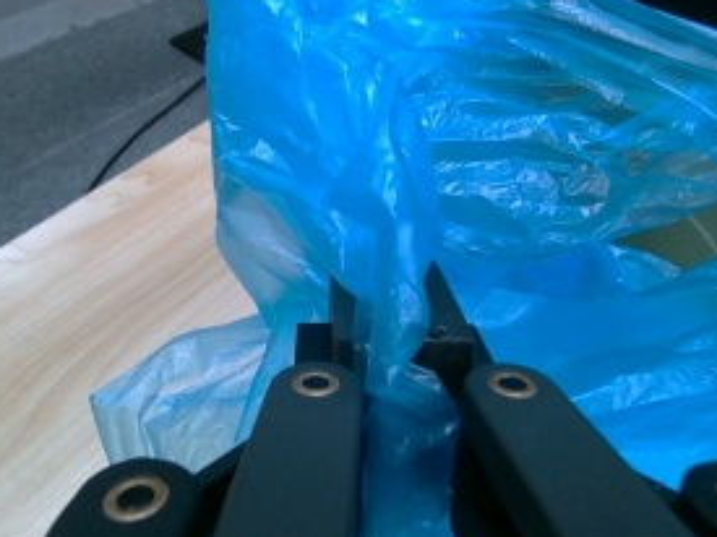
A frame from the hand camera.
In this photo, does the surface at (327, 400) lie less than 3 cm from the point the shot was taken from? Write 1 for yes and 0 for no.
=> 0
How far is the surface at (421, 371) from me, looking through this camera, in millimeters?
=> 83 mm
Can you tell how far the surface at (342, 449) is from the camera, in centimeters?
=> 6.1 cm
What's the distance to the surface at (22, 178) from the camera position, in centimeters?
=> 128.8 cm
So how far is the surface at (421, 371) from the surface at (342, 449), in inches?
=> 1.0 in
